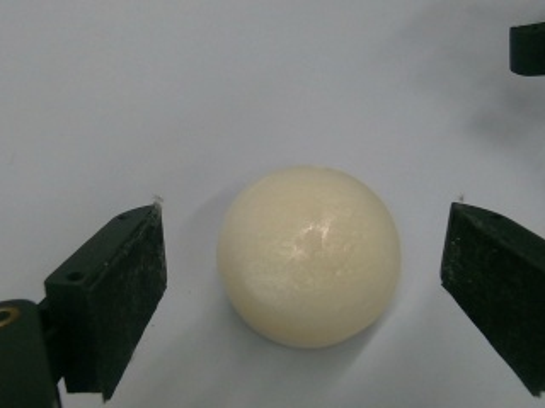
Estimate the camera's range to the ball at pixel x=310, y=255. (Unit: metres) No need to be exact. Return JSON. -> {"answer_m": 0.12}
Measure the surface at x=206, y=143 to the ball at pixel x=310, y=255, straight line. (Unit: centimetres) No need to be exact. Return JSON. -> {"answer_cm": 9}
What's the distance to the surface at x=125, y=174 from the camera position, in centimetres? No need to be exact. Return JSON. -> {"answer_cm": 18}
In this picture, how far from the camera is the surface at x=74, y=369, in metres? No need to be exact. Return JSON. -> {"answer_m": 0.07}
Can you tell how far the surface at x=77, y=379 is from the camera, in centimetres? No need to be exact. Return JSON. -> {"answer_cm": 7}
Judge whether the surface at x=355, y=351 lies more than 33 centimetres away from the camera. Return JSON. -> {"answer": false}
